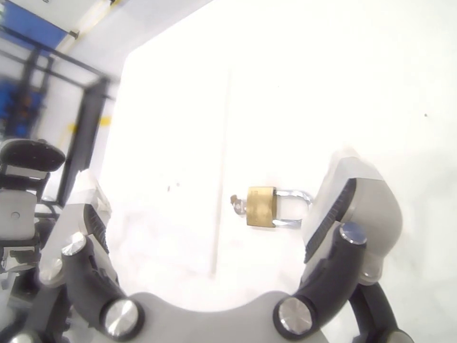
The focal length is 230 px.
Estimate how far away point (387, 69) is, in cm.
20.7
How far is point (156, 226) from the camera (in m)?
0.390
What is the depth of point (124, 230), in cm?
45.4
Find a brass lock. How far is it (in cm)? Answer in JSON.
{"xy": [259, 207], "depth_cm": 25.5}
